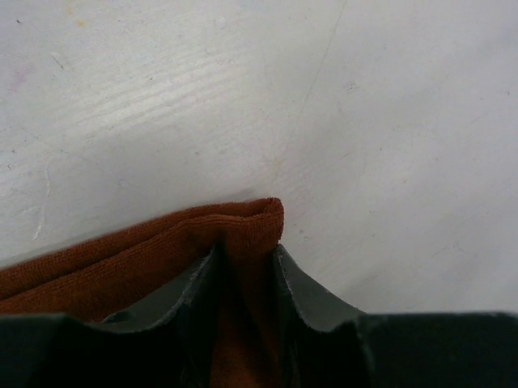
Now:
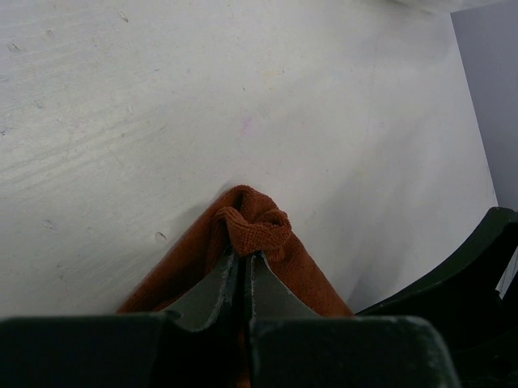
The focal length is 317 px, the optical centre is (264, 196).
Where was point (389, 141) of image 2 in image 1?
[361, 112]
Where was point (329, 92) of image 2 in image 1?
[223, 29]
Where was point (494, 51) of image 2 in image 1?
out of view
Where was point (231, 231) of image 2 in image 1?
moved
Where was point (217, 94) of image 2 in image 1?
out of view
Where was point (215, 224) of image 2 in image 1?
moved
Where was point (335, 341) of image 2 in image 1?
on the gripper
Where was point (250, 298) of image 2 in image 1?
on the gripper
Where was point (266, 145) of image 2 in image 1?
[64, 111]
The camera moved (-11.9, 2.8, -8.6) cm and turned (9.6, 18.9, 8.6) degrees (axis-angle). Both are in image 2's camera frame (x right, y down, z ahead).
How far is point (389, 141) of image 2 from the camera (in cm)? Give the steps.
Same point in image 1: (361, 112)
Lens distortion: small
With the camera's turn undone = (361, 112) rotated by (-9.6, -18.9, -8.6) degrees = (244, 164)
Shift in x = 244 − 389 = -145 px
Pixels from centre = 244 − 264 = -20 px
Depth = (focal length × move right − pixels from centre × move ahead) / shift = (317 × (-11.9) − (-20) × (-8.6)) / (-145) = (-3772.3 − 172) / (-145) = -3944.3 / (-145) = 27.2 cm
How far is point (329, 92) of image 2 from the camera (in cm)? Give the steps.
Same point in image 1: (223, 29)
Lens distortion: small
With the camera's turn undone = (223, 29) rotated by (-9.6, -18.9, -8.6) degrees = (92, 94)
Shift in x = 92 − 329 = -237 px
Pixels from centre = 92 − 264 = -172 px
Depth = (focal length × move right − pixels from centre × move ahead) / shift = (317 × (-11.9) − (-172) × (-8.6)) / (-237) = (-3772.3 − 1479.2) / (-237) = -5251.5 / (-237) = 22.2 cm
